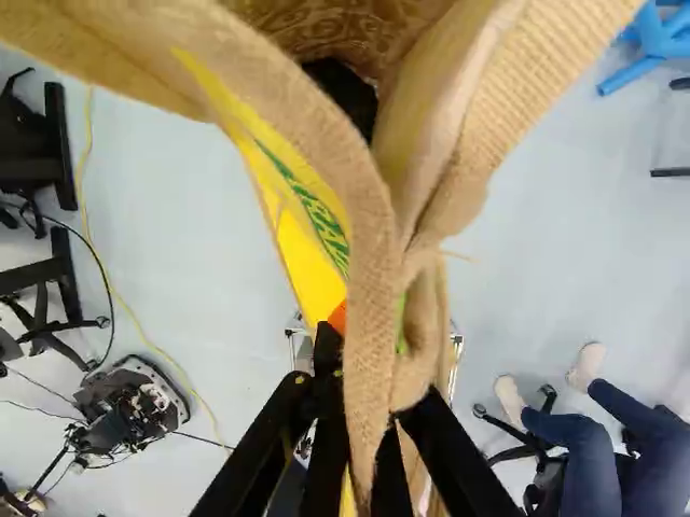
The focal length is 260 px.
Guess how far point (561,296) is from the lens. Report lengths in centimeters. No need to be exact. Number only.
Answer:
131
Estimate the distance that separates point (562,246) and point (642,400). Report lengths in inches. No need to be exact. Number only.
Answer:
44
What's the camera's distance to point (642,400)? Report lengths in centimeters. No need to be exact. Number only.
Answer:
144
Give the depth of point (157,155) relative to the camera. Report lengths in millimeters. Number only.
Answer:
1227
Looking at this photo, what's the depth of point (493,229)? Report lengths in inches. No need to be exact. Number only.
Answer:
49
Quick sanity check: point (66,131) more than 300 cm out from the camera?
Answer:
no
